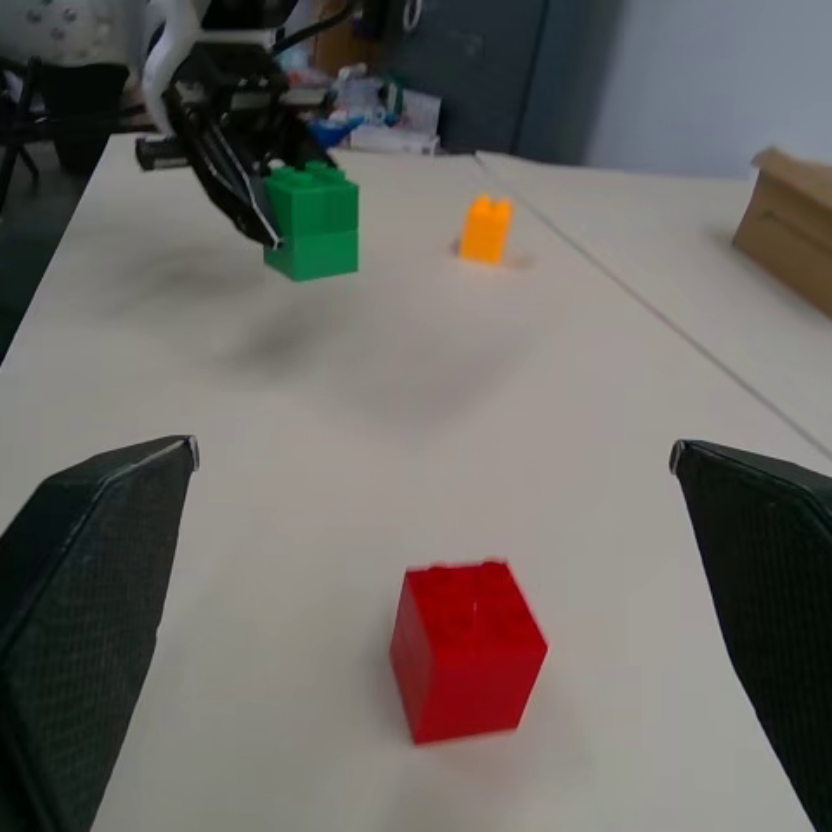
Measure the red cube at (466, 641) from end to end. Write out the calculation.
True span ≈ 4.5 cm
Edge pixels: (456, 567), (480, 733)
Apparent span = sqrt((480 - 456)^2 + (733 - 567)^2) = 168 px
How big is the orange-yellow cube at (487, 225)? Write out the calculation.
True span ≈ 4.5 cm
Edge pixels: (479, 260), (494, 201)
Apparent span = sqrt((494 - 479)^2 + (260 - 201)^2) = 61 px
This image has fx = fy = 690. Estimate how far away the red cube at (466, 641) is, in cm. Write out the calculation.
Depth = focal length * true span / apparent span = 690 * 4.5 / 168 = 18.5 cm
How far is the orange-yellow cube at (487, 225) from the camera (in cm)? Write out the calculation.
Depth = focal length * true span / apparent span = 690 * 4.5 / 61 = 50.9 cm
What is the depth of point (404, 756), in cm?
17.9
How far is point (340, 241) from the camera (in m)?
0.31
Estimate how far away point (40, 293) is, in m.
0.37
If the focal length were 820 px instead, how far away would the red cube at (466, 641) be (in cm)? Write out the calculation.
Depth = focal length * true span / apparent span = 820 * 4.5 / 168 = 22.0 cm
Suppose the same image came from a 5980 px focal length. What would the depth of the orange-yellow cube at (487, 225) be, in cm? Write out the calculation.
Depth = focal length * true span / apparent span = 5980 * 4.5 / 61 = 441.1 cm
